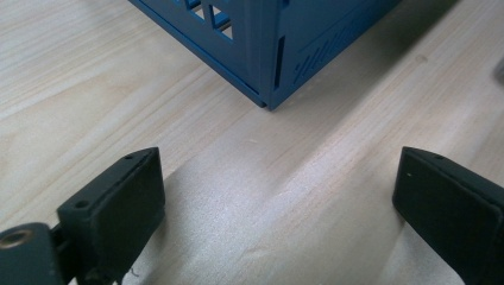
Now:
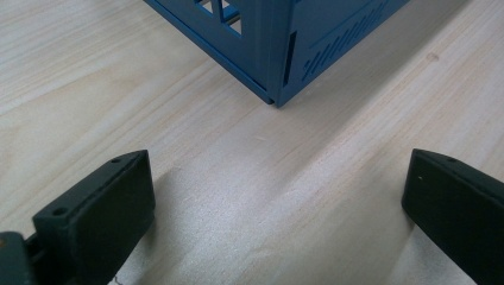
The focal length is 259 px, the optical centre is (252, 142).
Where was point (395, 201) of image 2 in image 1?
[386, 200]
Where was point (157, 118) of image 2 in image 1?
[152, 123]
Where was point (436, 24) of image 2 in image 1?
[425, 26]
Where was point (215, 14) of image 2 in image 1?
[207, 21]
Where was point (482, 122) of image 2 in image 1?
[470, 121]
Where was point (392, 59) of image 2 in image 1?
[382, 61]
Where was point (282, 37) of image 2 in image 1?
[271, 42]
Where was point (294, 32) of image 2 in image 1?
[282, 37]
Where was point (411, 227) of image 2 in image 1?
[402, 225]
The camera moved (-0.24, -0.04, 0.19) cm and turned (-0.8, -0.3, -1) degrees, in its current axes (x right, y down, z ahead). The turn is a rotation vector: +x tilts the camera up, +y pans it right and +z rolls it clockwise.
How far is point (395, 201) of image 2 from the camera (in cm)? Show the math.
In image 1: (386, 200)
Lens distortion: small
Without the rotation = (386, 200) rotated by (0.8, 0.3, 1) degrees = (386, 199)
Parallax in x = 386 − 395 = -9 px, too small to triangulate
Estimated depth ≈ 9.9 cm
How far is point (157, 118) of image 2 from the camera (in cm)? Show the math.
In image 1: (152, 123)
Lens distortion: small
Without the rotation = (152, 123) rotated by (0.8, 0.3, 1) degrees = (154, 118)
Parallax in x = 154 − 157 = -3 px, too small to triangulate
Estimated depth ≈ 11.7 cm
